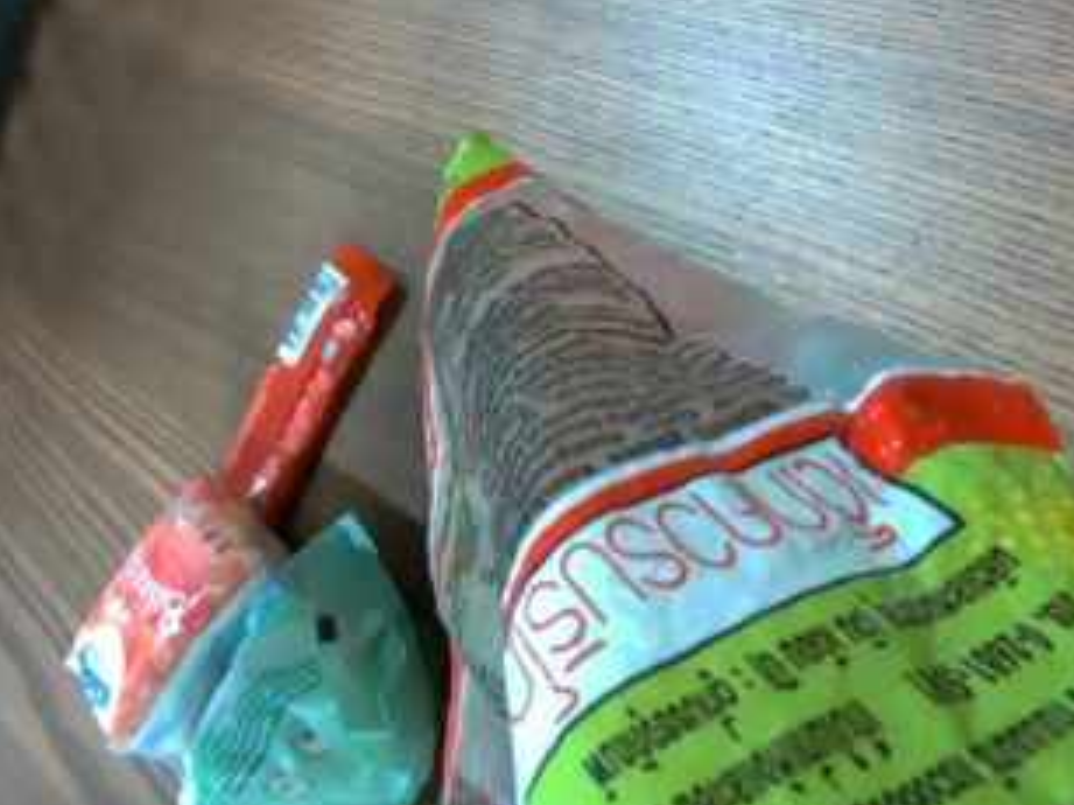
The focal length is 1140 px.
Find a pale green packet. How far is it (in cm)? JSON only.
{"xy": [313, 747], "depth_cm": 30.4}
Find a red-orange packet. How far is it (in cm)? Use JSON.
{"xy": [327, 344], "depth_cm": 35.8}
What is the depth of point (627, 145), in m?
0.310
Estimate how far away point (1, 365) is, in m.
0.486
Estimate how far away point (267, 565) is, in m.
0.341
